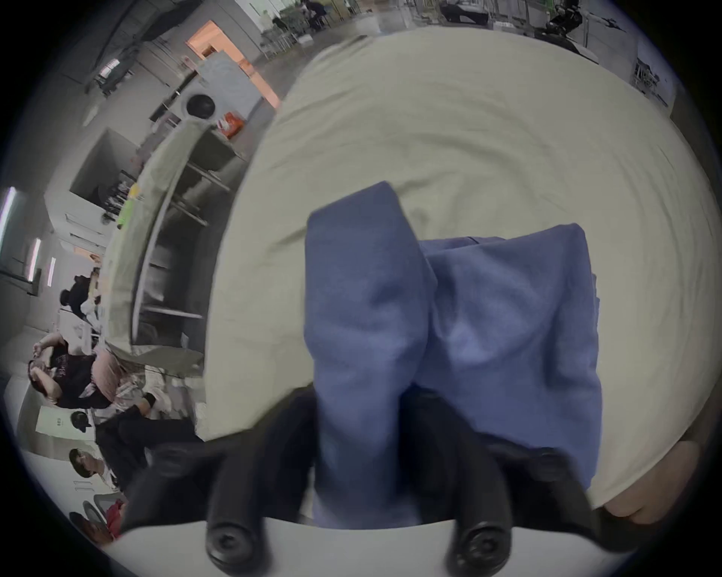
**Work out whether the spot at pixel x=479, y=190 or the spot at pixel x=297, y=229 is the more distant one.**
spot at pixel x=297, y=229

**I'd like the distance from the camera to the spot at pixel x=290, y=146. (Unit: millimetres) Digits only.**
276

**Work out how far the spot at pixel x=238, y=179 is from the camera's viewpoint. (Unit: millimetres) Digits only.**
1167

**Looking at this photo, what's the depth of the spot at pixel x=225, y=317 (millimetres)? Digits only.**
230

**Give the depth of the spot at pixel x=247, y=272 relative to the camera. (Unit: millimetres) Digits only.**
232

**Not the pixel distance, the real one: how far is the spot at pixel x=238, y=179 from the spot at pixel x=469, y=115 (millimetres)? Digits only.**
1472

**I want to know how far the spot at pixel x=290, y=146 is from the spot at pixel x=225, y=317. (Unit: millimetres) Digits only.**
271

